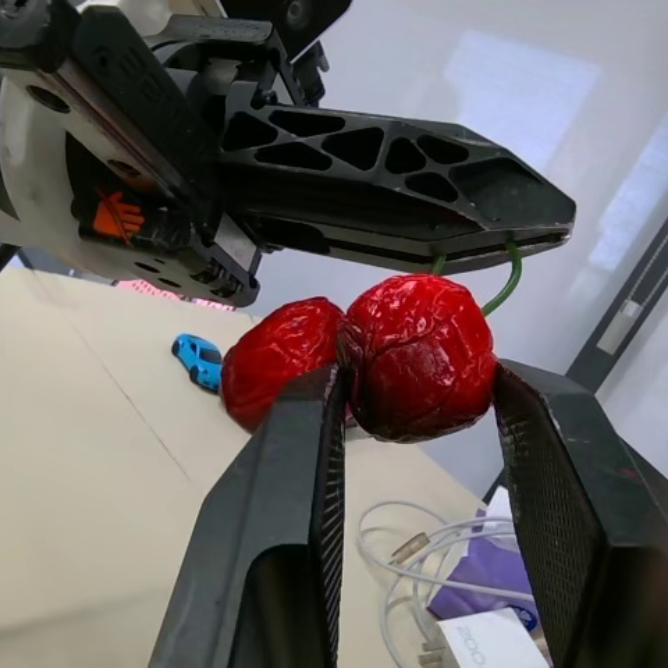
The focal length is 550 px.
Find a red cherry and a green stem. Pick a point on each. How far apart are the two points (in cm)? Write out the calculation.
Red cherry: at (416, 337), depth ≈ 9.3 cm
Green stem: at (515, 251), depth ≈ 10.8 cm
Difference across the image ≈ 2.7 cm
Depth difference = 10.8 - 9.3 = 1.5 cm
Total distance = √(difference across the image² + depth difference²) = √(2.7² + 1.5²) = 3.1 cm
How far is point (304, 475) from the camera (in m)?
0.064
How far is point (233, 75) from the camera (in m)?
0.128
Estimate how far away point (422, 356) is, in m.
0.092
